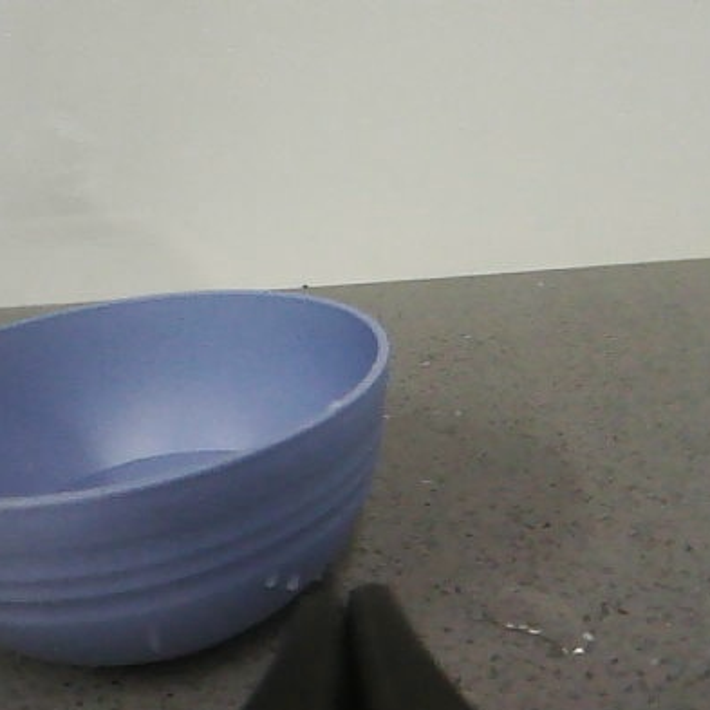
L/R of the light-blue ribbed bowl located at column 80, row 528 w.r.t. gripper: left
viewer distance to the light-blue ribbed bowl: 18.0cm
